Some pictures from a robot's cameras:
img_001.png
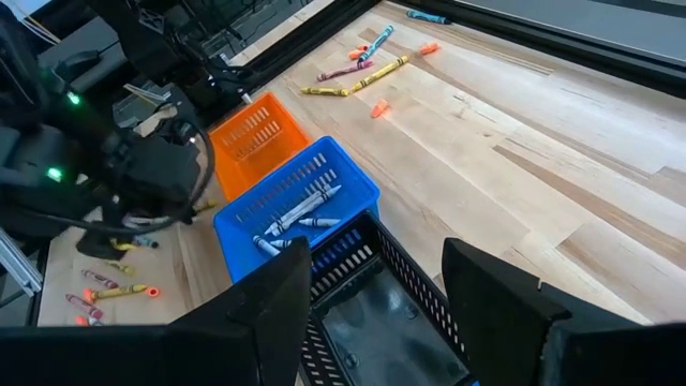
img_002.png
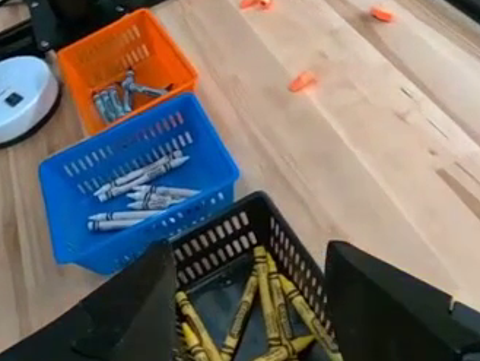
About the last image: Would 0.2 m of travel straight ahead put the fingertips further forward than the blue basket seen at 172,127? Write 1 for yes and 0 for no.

0

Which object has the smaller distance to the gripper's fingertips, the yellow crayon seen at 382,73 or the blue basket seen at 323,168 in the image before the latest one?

the blue basket

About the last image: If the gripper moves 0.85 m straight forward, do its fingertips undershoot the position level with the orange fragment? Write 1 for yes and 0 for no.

0

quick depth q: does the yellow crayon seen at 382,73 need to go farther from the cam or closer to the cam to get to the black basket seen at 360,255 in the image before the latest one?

closer

